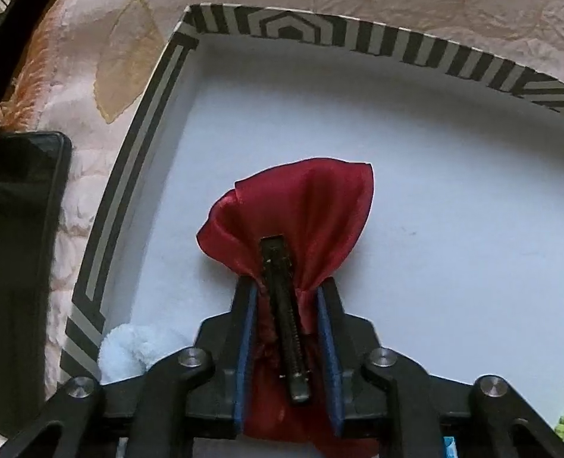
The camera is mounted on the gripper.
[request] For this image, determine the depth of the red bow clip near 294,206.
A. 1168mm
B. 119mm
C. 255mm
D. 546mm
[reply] B
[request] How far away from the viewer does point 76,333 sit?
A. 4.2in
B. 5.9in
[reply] A
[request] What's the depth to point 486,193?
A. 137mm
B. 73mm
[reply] A
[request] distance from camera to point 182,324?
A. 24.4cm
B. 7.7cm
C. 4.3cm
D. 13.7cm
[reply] D
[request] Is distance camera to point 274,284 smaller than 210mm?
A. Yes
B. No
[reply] A
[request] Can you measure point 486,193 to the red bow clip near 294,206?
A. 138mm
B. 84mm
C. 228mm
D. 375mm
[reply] B
